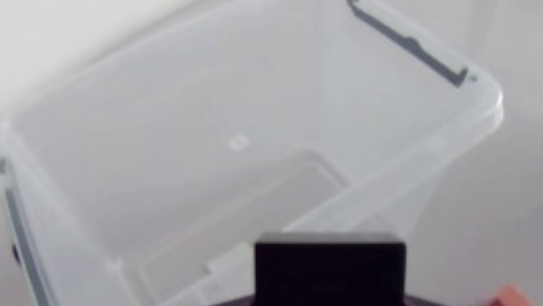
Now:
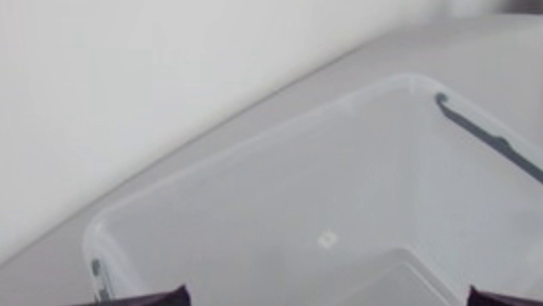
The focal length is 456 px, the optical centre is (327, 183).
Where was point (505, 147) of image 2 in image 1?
[415, 47]
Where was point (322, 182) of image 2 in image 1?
[230, 78]
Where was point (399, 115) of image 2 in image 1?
[310, 14]
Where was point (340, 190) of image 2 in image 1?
[249, 87]
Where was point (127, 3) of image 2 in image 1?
out of view
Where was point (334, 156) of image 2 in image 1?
[242, 52]
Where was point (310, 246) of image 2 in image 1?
[219, 145]
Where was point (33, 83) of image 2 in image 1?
out of view
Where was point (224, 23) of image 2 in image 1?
out of view
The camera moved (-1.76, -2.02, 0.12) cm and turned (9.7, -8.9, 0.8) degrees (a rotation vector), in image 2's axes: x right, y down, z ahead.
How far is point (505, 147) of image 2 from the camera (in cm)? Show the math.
Match in image 1: (415, 47)
Lens distortion: too large to triangulate
Depth: about 30.4 cm
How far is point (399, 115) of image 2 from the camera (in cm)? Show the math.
Match in image 1: (310, 14)
Lens distortion: too large to triangulate
Depth: about 36.2 cm
